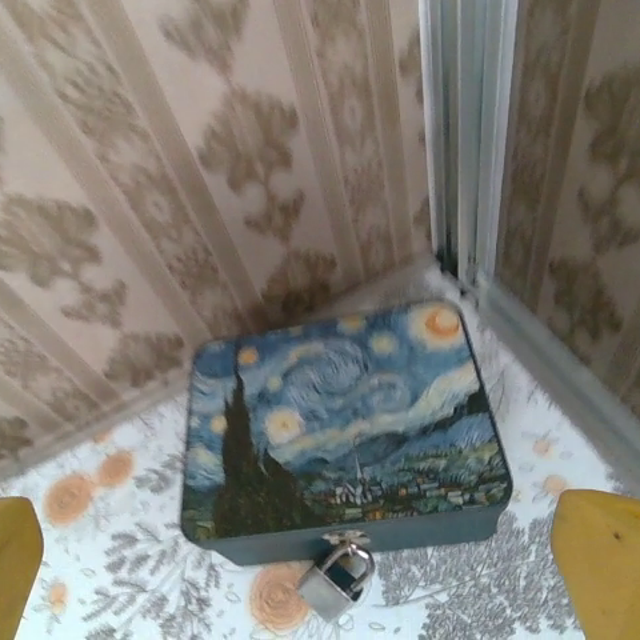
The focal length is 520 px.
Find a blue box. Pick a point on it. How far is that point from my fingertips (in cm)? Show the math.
Where the fingertips would meet: at (297, 517), depth ≈ 9.3 cm
Blue box: at (340, 427), depth ≈ 28.8 cm
Ahead = object depth - fingertip depth = 28.8 - 9.3 = 19.5 cm
Right of the fingertips ≈ 2.6 cm
Down from the fingertips ≈ 2.4 cm
Straight-line distance = sqrt(ahead^2 + right^2 + down^2) = sqrt(19.5^2 + 2.6^2 + 2.4^2) = 19.8 cm
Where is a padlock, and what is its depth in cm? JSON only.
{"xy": [340, 576], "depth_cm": 28.4}
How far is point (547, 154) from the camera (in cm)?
32.1
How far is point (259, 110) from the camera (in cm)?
31.1
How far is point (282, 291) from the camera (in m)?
0.425
